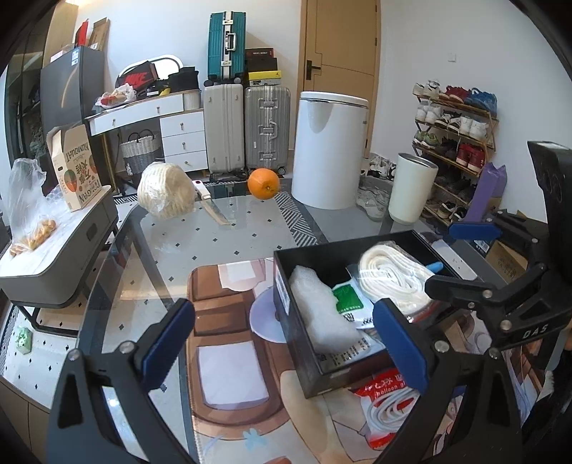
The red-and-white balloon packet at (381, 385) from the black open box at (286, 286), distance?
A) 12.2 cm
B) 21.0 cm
A) 12.2 cm
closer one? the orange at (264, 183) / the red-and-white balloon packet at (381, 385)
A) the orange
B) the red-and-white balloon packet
B) the red-and-white balloon packet
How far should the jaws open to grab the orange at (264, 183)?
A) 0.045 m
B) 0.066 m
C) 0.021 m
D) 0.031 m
B) 0.066 m
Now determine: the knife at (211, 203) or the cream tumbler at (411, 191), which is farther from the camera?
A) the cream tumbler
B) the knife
B) the knife
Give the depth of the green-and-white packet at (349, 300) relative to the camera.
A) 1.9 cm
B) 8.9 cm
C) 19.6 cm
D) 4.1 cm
C) 19.6 cm
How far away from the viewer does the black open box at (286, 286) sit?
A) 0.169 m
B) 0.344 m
A) 0.169 m
